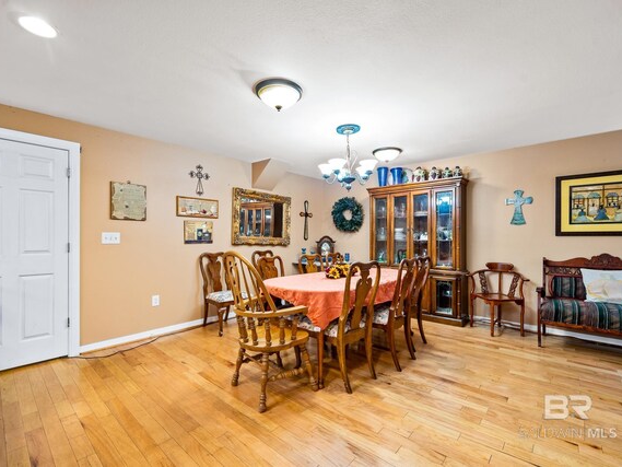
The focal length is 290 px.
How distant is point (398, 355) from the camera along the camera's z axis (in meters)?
2.89

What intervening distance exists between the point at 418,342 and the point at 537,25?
2.85 meters

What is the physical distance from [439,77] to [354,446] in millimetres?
2456

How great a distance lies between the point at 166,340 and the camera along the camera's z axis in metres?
3.27

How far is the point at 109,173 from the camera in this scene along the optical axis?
3.07m

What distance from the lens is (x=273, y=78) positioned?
7.00 feet

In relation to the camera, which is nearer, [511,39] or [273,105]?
[511,39]

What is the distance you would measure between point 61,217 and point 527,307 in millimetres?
5291

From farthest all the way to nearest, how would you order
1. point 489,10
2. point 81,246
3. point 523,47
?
1. point 81,246
2. point 523,47
3. point 489,10

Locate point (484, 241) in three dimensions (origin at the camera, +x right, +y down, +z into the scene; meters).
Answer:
(2.37, 0.11, 4.10)

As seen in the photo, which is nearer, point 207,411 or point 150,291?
point 207,411

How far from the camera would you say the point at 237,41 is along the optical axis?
1736mm

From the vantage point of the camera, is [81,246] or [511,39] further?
[81,246]

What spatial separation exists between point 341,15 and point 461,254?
342 cm

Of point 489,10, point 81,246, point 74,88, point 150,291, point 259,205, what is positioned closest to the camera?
point 489,10

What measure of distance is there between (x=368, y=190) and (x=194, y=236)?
9.02 feet

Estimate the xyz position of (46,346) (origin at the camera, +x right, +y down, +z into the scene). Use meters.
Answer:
(-2.46, 1.05, 2.68)

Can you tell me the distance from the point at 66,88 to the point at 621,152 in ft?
17.6

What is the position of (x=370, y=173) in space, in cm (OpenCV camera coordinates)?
(62, -64, 316)

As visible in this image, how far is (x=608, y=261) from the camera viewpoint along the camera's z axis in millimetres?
3289

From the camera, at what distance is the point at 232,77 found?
2.12 meters

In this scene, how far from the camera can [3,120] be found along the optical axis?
98.0 inches

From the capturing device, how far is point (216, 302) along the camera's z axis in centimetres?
349
